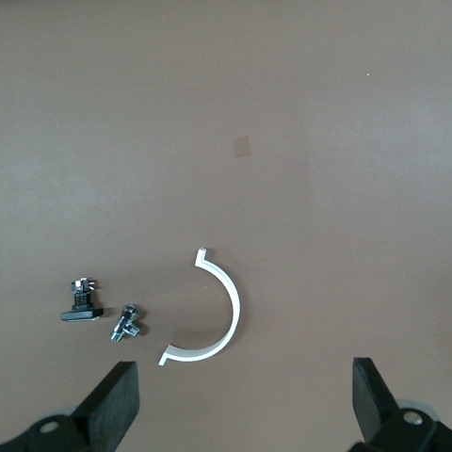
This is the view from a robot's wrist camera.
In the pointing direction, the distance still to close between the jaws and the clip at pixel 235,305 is 39.0 centimeters.
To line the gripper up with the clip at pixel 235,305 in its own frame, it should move 4.3 centimeters to the left and 8.8 centimeters down.
